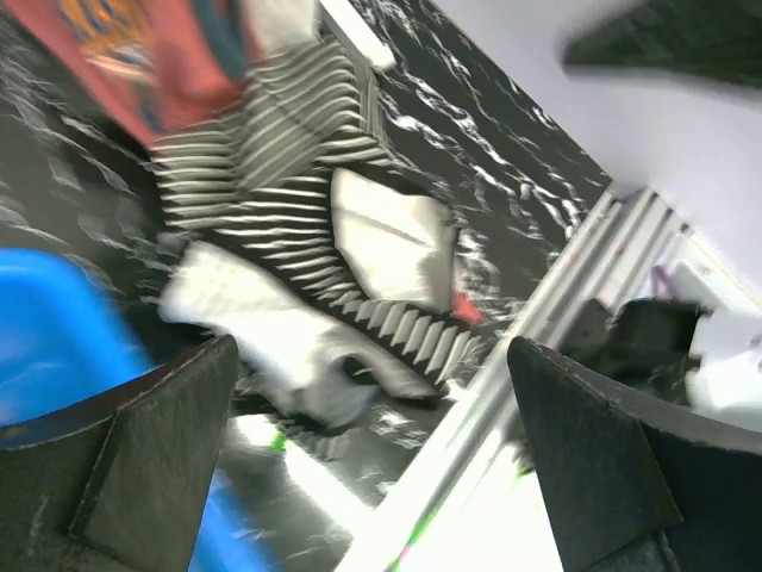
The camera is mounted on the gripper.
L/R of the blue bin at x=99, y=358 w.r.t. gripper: Left
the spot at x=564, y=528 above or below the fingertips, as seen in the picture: Below
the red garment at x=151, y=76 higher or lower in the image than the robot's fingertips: Higher
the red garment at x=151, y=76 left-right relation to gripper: Left
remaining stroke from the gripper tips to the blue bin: 4.7 centimetres
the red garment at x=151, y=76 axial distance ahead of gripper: 23.7 centimetres
